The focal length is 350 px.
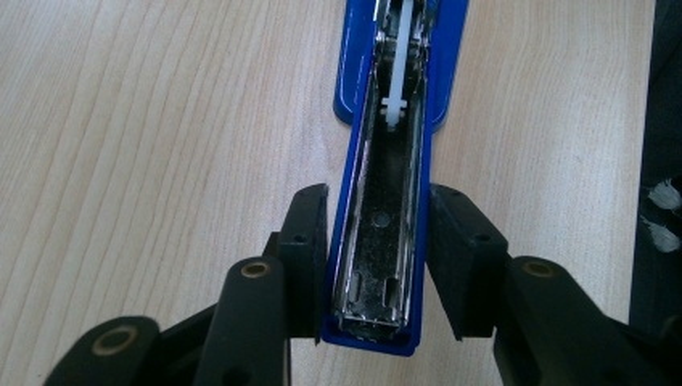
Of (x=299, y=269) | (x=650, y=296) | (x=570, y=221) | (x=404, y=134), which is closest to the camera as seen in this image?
(x=299, y=269)

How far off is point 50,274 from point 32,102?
84mm

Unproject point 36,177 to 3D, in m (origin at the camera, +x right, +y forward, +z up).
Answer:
(-0.142, 0.161, 0.007)

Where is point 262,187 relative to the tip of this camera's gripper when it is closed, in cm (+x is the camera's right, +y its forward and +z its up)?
(-4.4, 4.1, 1.0)

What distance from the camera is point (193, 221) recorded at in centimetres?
15.4

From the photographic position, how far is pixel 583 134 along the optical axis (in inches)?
5.98

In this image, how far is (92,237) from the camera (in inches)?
6.10

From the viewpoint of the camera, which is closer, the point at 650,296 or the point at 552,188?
the point at 552,188

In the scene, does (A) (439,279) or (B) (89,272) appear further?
(B) (89,272)

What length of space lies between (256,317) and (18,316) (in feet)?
0.52

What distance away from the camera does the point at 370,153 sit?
4.09 inches

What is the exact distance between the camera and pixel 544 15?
0.16m

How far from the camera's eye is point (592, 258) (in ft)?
0.47

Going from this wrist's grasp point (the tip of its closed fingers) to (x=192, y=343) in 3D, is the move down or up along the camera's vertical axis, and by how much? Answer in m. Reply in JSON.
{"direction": "down", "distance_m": 0.021}

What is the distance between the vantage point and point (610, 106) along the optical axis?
15.3cm

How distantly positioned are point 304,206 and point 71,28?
174 millimetres

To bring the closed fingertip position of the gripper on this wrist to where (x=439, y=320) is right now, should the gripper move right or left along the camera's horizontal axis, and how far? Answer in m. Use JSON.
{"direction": "right", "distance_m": 0.031}

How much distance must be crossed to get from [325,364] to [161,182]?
0.350 ft

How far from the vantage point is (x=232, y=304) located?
0.06 m

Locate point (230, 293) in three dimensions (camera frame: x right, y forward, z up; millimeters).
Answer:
(-20, 64, -18)

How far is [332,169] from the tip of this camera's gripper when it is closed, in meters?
0.05

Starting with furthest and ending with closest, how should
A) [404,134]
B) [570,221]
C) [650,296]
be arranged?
[650,296] > [570,221] > [404,134]

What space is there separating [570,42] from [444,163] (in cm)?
8.2

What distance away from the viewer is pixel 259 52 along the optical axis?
6.52 inches

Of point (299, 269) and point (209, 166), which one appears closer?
point (299, 269)

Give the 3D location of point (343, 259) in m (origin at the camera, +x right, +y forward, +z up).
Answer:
(0.001, 0.091, -0.017)

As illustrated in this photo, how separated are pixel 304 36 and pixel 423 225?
0.387 ft
